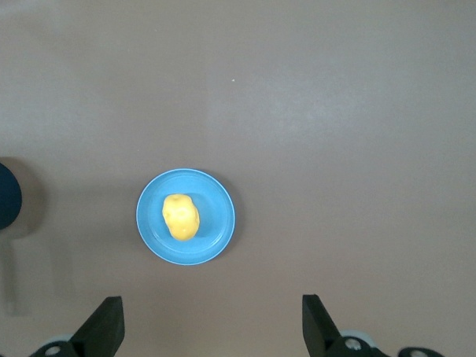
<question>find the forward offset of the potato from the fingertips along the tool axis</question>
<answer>about 400 mm</answer>
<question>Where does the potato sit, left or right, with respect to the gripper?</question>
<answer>left</answer>
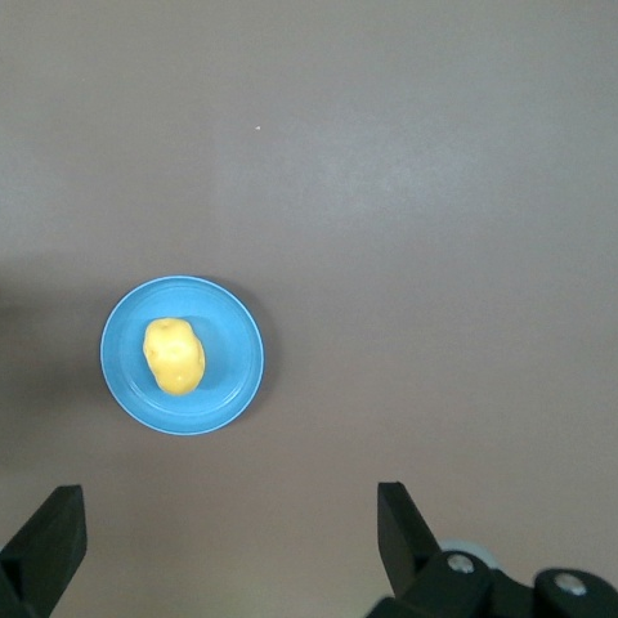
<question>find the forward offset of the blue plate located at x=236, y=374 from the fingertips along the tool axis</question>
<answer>about 441 mm</answer>
